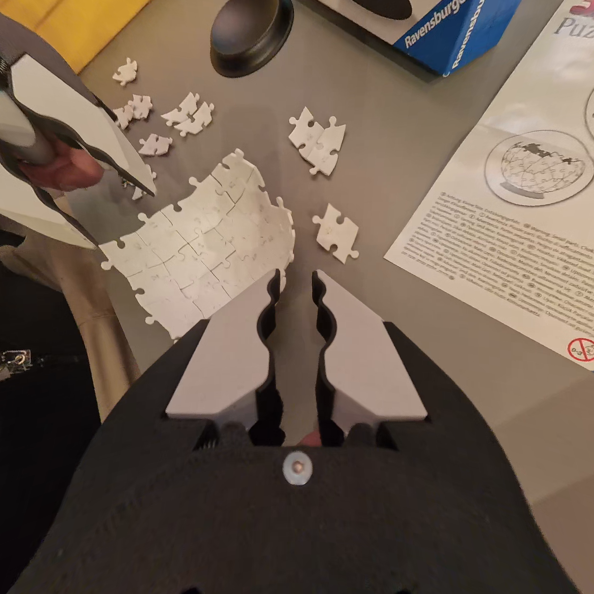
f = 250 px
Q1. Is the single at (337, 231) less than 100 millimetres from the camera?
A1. No

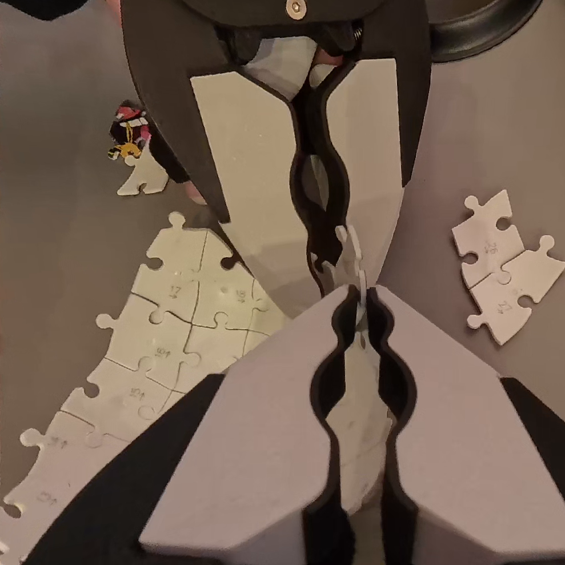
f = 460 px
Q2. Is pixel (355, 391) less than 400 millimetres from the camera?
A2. Yes

